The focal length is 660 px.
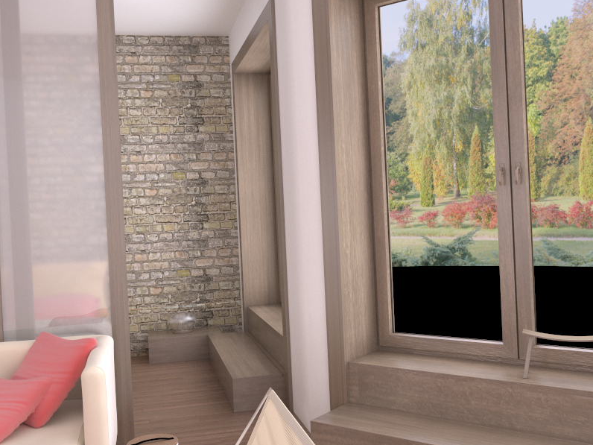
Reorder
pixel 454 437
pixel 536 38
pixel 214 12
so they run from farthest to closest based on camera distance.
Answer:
pixel 214 12
pixel 536 38
pixel 454 437

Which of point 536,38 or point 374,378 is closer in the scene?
point 536,38

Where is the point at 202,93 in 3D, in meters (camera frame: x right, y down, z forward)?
(-0.97, -1.33, 6.79)

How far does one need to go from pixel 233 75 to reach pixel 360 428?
400 cm

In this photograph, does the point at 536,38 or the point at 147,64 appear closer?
the point at 536,38

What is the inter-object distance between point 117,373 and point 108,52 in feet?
6.19

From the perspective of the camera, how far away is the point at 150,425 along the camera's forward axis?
14.5 feet

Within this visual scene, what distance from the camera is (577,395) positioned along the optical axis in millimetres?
3174

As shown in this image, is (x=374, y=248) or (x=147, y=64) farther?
(x=147, y=64)

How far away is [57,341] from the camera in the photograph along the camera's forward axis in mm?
3397

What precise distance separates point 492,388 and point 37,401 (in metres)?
2.25

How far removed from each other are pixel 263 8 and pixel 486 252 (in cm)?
252

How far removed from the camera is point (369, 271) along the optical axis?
13.7ft

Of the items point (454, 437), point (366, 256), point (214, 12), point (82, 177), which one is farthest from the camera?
point (214, 12)

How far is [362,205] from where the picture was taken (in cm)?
413

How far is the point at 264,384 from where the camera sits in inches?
184

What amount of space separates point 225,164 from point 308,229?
2.97 metres

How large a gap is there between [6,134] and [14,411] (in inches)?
63.3

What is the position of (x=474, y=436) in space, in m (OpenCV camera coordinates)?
(0.88, 1.05, 3.28)

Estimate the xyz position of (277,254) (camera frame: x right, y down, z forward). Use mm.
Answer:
(-189, 317, 6541)

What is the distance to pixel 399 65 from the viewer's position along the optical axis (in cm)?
406

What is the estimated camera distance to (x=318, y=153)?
4.01 metres

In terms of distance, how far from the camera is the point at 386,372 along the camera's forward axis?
3.79 meters
